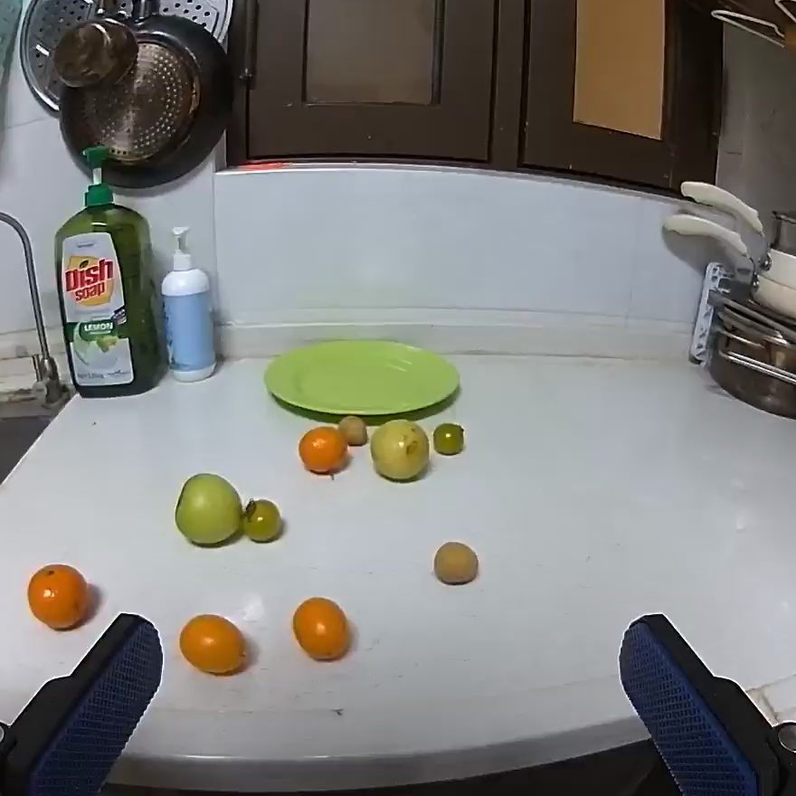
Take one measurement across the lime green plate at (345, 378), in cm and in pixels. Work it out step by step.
True size ~ 21.8 cm
Edges: (264, 379), (458, 379)
Apparent size = 458 - 264 = 194 px
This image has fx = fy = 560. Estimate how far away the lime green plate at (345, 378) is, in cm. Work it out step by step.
Depth = focal length * true size / apparent size = 560 * 21.8 / 194 = 62.9 cm
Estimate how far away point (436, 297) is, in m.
0.730
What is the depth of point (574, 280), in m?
0.739
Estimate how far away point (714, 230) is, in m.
0.644
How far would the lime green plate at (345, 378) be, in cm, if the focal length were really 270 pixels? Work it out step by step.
Depth = focal length * true size / apparent size = 270 * 21.8 / 194 = 30.3 cm
